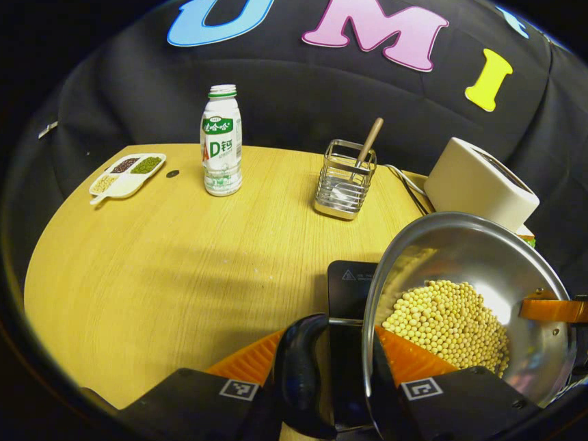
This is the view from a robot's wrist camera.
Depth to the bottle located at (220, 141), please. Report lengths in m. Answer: 0.287 m
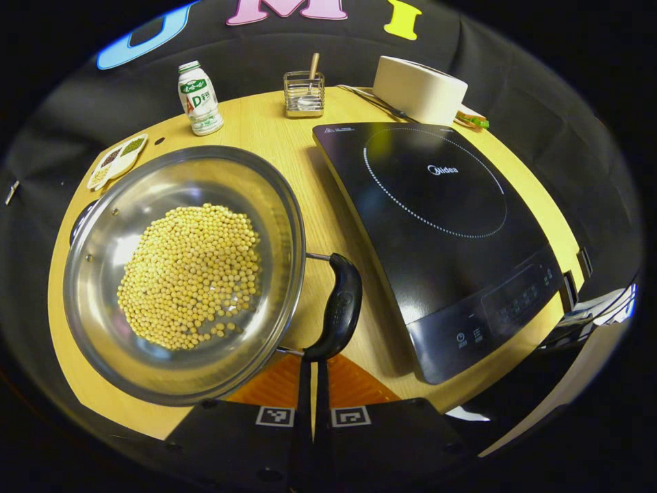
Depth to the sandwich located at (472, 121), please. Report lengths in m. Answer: 0.379 m
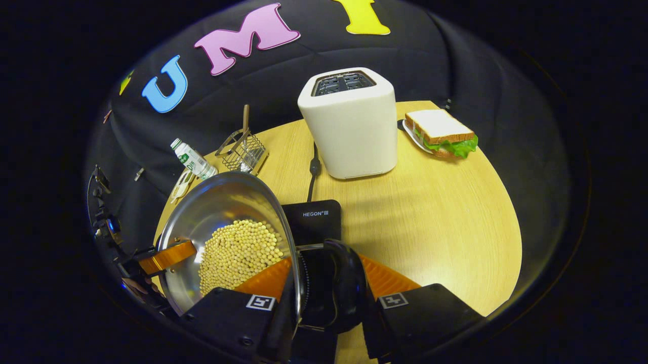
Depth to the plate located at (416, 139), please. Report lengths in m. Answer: 0.274 m
